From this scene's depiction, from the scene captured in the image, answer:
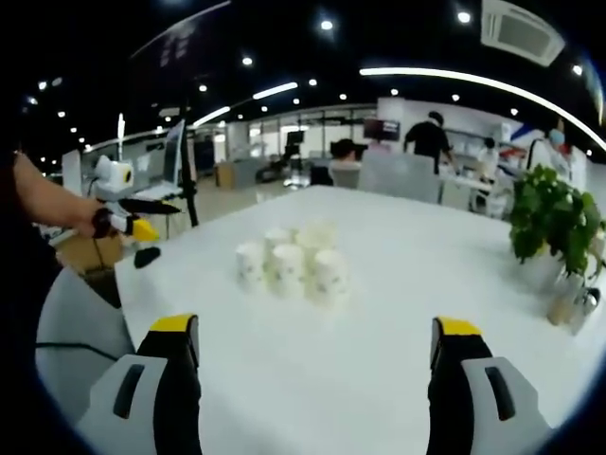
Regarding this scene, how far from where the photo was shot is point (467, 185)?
2016 mm

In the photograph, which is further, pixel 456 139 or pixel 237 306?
pixel 456 139

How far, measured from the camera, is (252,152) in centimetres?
524.7

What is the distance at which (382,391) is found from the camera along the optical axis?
0.566 ft

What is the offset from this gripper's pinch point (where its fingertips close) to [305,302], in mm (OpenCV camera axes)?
(-24, 69, 205)

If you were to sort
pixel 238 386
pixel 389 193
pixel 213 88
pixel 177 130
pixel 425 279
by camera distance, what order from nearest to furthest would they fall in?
pixel 238 386
pixel 425 279
pixel 177 130
pixel 389 193
pixel 213 88

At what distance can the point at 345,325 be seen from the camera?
0.282 m

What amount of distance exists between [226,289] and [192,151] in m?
5.844

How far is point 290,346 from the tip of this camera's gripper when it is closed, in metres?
0.166

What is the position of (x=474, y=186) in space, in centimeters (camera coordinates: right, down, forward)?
(211.6, -58.1, 195.0)

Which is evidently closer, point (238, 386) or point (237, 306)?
point (238, 386)

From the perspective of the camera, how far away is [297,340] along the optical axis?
25.8 cm

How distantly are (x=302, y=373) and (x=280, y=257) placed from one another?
0.181m

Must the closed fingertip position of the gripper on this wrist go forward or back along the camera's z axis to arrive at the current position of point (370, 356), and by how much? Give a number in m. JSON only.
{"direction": "forward", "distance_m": 0.098}

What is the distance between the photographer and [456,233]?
585mm

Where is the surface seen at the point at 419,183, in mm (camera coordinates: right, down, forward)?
(599, -265, 992)

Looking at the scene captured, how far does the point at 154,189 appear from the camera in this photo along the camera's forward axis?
0.661 meters

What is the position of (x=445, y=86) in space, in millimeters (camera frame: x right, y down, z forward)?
(3004, -3262, 2905)

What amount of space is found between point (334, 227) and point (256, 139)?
5728 mm

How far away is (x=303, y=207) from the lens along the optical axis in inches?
33.67

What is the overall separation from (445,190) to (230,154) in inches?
209.14

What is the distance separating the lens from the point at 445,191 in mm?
2229

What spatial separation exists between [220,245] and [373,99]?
558.1cm

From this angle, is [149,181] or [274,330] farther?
[149,181]

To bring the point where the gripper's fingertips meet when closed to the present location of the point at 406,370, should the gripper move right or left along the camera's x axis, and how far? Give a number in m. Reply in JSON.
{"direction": "right", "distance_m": 0.112}

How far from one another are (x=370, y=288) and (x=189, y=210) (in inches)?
30.90

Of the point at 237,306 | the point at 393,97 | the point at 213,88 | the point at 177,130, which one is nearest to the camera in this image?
the point at 237,306
